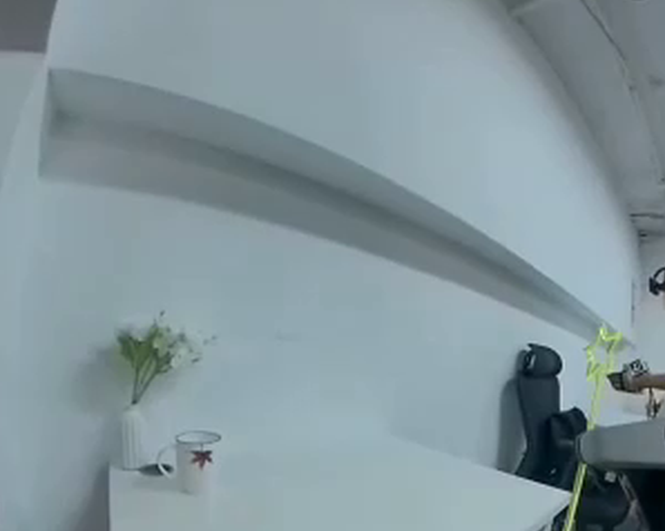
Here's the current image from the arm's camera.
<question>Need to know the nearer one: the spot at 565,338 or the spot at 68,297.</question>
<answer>Closer: the spot at 68,297</answer>
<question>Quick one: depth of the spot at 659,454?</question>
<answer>That's 12.7 cm.</answer>
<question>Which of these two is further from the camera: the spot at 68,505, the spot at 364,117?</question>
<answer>That's the spot at 364,117.</answer>
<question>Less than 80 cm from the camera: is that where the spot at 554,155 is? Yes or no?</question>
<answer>no</answer>
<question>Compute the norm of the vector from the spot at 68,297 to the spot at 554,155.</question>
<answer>approx 229.4 cm</answer>
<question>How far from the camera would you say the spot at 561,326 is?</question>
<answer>Estimated at 196.9 cm.</answer>
